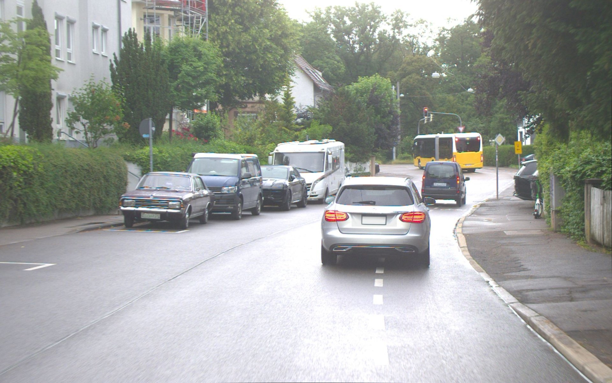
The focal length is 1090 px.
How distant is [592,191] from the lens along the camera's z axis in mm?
22013

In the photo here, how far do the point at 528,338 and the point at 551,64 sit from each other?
2.83 meters

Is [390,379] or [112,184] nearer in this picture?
[390,379]

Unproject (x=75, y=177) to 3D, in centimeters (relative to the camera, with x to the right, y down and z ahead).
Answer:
(-600, -27, 2866)

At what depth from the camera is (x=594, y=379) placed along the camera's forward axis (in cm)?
812

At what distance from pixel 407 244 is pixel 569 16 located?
20.2 ft

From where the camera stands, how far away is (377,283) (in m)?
16.4

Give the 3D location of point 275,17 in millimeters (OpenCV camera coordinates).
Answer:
(-1685, -10183, 65776)

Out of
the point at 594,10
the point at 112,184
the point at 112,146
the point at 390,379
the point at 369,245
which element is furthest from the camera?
the point at 112,146

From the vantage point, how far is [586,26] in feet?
35.7

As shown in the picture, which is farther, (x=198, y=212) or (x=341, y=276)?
(x=198, y=212)

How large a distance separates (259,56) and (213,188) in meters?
34.6

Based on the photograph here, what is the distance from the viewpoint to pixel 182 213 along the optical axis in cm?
2731

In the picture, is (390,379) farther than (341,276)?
No

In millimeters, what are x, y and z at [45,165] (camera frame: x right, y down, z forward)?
(-6335, -540, 26761)

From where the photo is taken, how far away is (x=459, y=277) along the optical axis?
16.7m

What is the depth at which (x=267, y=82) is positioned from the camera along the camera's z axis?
213 ft

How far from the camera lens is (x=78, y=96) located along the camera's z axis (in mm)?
39782

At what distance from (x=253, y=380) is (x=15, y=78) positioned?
22.5 m

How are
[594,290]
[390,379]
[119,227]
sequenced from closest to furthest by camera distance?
[390,379], [594,290], [119,227]

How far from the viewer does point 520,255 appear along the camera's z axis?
20311 mm

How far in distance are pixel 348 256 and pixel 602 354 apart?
770 centimetres

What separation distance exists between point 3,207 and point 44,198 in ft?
5.51
